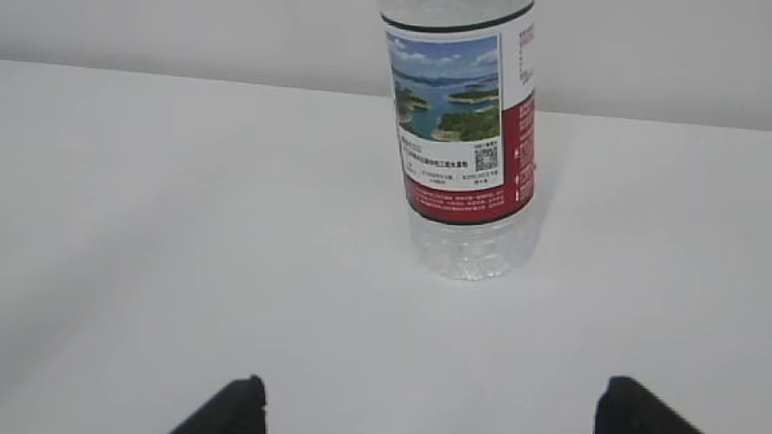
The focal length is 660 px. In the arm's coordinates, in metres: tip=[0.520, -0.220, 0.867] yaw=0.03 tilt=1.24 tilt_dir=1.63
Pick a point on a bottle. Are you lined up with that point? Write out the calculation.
Bottle: at (463, 127)
Spot straight below the gripper: below the image
Error right in the image ≈ 0.016 m
Error up in the image ≈ 0.162 m
Image right, in the arm's axes = (cos(yaw), sin(yaw)) = (cos(0.03), sin(0.03)) = (1.000, 0.030)
Image up, in the arm's axes = (-sin(yaw), cos(yaw)) = (-0.030, 1.000)
Move = error right * image right + error up * image up = 0.016 * (1.000, 0.030) + 0.162 * (-0.030, 1.000) = (0.011, 0.162) m
New position = tip + move = (0.520, -0.220) + (0.011, 0.162) = (0.531, -0.058) m
Distance to move = sqrt(0.011^2 + 0.162^2) = 0.162 m
Lined up (within 0.02 m)? 0.162 >= 0.02, so no
